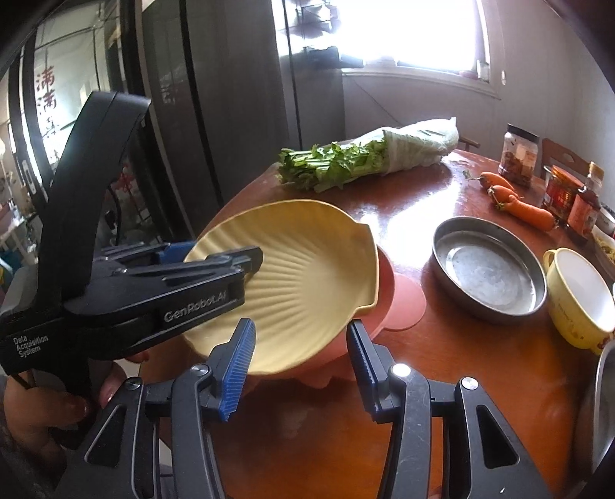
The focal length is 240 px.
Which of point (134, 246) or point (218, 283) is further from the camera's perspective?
point (134, 246)

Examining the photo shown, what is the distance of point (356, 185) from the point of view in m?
0.348

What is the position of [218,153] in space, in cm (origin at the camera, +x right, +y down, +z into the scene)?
(-41.0, -52.4, 100.2)

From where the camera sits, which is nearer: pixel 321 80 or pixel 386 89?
pixel 321 80

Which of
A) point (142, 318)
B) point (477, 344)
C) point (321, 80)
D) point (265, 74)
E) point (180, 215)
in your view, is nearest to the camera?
point (142, 318)

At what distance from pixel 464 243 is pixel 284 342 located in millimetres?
222

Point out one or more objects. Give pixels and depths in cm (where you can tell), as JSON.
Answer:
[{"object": "yellow cup-bowl", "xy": [580, 296]}, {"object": "steel bowl", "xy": [604, 403]}, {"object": "pink plate", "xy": [404, 303], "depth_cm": 14.4}, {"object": "round wooden table", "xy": [459, 372], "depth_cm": 12.6}, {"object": "yellow plate", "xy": [307, 269], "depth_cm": 17.4}, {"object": "steel round pan", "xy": [487, 269], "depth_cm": 19.2}]

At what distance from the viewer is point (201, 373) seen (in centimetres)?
7.2

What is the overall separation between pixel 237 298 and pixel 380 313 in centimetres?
8.9

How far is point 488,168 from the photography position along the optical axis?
0.435 m

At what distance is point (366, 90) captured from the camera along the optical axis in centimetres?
105.1

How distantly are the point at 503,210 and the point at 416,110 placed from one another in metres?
1.104

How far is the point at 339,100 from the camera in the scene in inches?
42.83

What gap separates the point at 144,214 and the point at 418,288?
5.472 feet

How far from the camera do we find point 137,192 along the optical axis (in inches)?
47.50

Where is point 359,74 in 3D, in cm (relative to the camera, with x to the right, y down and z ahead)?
(31.6, -106.6, 100.0)

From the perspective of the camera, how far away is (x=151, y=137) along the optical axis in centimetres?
110.7

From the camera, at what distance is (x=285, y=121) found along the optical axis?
2.476 ft
